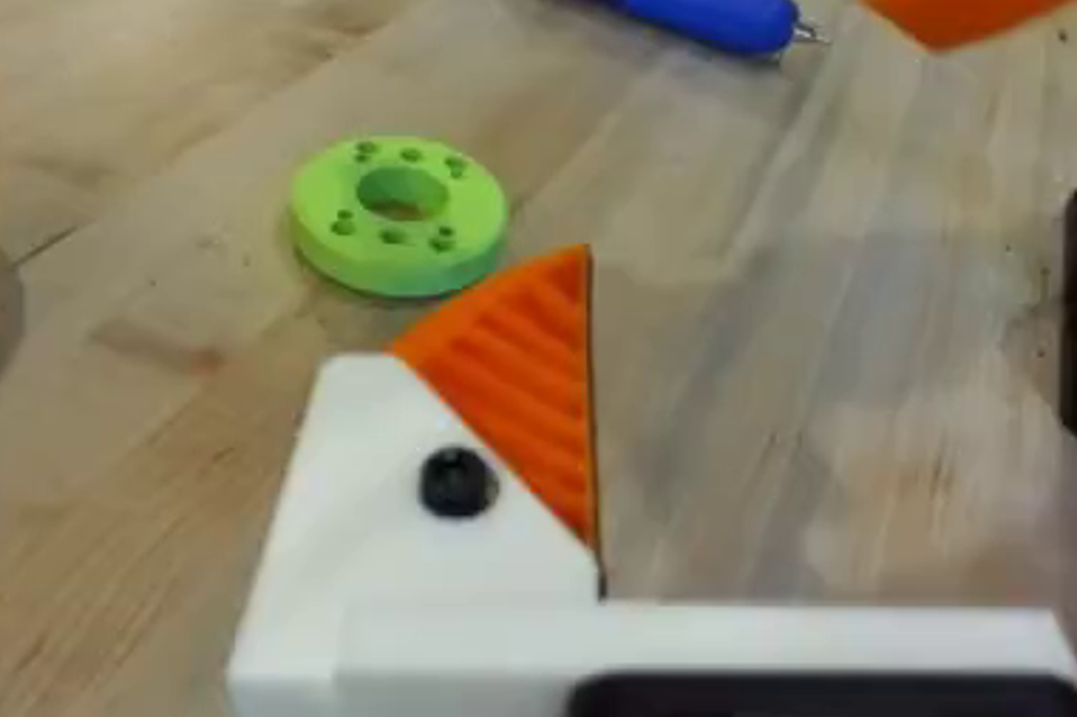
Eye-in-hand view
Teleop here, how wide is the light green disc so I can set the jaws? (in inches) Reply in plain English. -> In reality, the light green disc is 3 in wide.
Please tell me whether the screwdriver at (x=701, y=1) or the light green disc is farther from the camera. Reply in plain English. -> Looking at the screwdriver at (x=701, y=1) and the light green disc, the one further back is the screwdriver.
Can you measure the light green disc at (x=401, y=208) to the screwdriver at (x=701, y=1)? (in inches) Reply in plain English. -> Going straight from the light green disc at (x=401, y=208) to the screwdriver at (x=701, y=1) covers 10 in.
